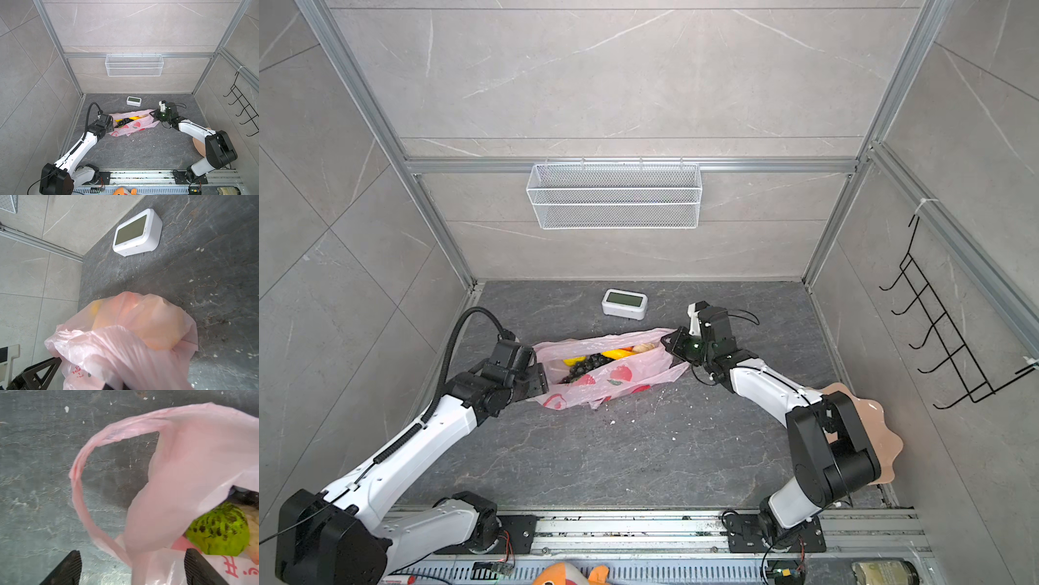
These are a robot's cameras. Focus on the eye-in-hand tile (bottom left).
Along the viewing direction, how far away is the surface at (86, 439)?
The depth is 9 inches.

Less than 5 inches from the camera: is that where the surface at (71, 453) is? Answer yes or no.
no

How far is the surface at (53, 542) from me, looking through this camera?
Depth: 9 inches.

